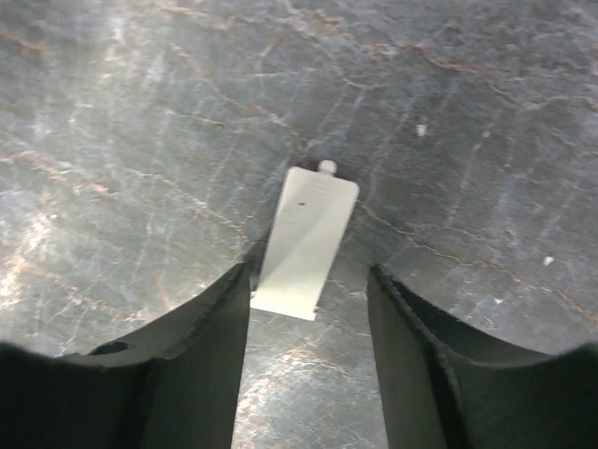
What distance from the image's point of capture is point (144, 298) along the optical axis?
0.164m

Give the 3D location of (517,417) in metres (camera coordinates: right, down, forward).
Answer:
(0.026, 0.023, 0.046)

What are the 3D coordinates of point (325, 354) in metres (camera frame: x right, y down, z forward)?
(0.012, 0.057, 0.175)

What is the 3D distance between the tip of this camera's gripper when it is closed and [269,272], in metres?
0.015

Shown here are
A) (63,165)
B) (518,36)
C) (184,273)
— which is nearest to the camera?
(518,36)

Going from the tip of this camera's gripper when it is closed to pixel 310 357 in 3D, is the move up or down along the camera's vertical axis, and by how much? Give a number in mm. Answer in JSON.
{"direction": "down", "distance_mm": 41}

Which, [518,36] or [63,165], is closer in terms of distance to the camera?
[518,36]

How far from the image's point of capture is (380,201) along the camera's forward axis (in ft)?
0.449

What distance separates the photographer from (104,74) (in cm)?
12.1

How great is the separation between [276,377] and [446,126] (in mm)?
129

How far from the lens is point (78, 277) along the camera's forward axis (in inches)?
6.29

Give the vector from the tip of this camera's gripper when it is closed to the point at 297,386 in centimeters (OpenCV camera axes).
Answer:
(-0.4, 5.8, 3.6)

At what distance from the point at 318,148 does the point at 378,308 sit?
0.053 meters

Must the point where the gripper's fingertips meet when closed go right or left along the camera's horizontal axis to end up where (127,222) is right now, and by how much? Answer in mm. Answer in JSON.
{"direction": "left", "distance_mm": 65}

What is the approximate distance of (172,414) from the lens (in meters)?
0.067

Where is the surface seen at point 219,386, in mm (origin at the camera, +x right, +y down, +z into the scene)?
(-19, 39, 98)

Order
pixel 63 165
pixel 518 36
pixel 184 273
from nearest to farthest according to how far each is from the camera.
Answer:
pixel 518 36
pixel 63 165
pixel 184 273

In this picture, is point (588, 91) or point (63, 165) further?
point (63, 165)

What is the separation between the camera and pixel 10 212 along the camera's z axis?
0.480 feet

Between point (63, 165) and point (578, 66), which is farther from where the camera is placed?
point (63, 165)

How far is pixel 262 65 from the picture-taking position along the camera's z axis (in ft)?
0.384

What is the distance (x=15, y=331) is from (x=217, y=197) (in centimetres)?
11.5

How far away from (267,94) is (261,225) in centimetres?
4.6

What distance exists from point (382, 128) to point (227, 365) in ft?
0.270

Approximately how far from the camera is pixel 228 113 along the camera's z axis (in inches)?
4.90

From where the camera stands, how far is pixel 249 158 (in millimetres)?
132

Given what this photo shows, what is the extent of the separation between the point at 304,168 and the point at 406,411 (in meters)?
0.077
